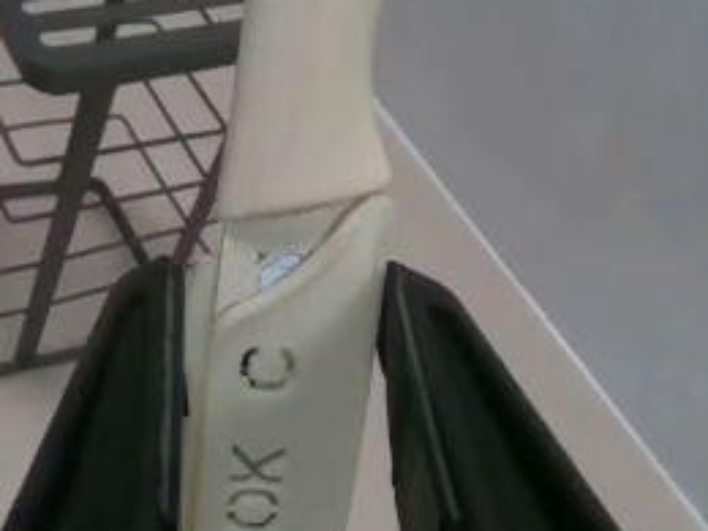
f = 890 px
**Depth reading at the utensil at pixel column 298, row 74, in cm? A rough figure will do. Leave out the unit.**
11

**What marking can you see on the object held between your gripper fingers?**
It has letters on it, including a C and, further down, OK.

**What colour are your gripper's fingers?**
They are black.

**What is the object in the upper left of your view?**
It is a wire rack or basket.

